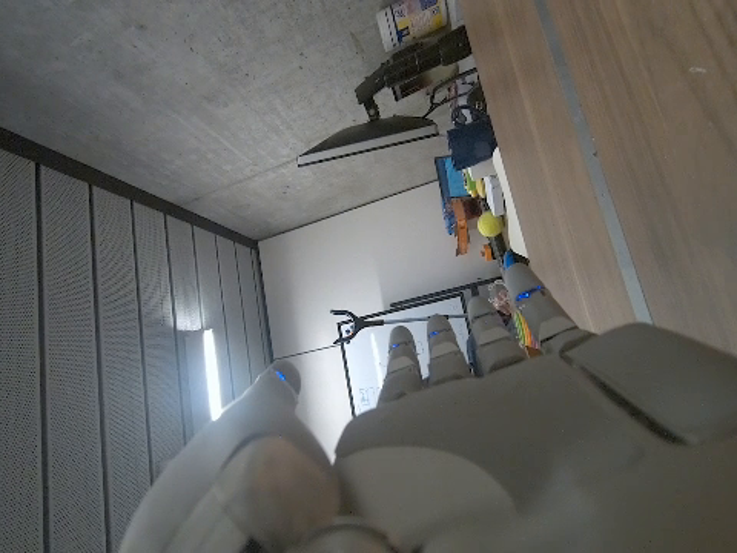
From where this photo was taken, how far away is pixel [254, 212]?
(1) 4.5 m
(2) 1.1 m
(3) 2.3 m
Answer: (3)
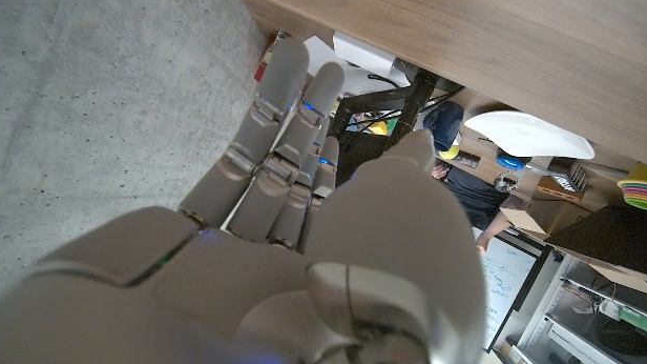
From where this photo was taken, how far away is pixel [500, 352]?
(1) 2.6 m
(2) 1.8 m
Answer: (2)
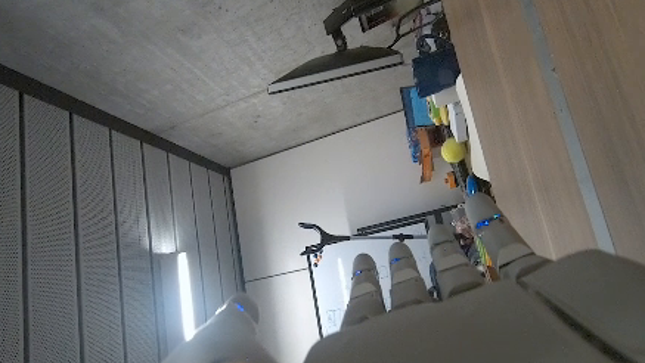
From where this photo was taken, how far away is pixel [56, 312]?
(1) 1.3 m
(2) 3.0 m
(3) 4.7 m
(4) 2.0 m
Answer: (1)
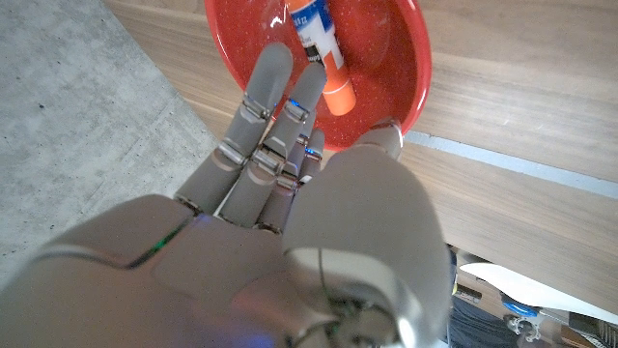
From where this photo was taken, how far away is pixel [483, 305]?
(1) 1.3 m
(2) 0.6 m
(3) 1.8 m
(4) 0.9 m
Answer: (4)
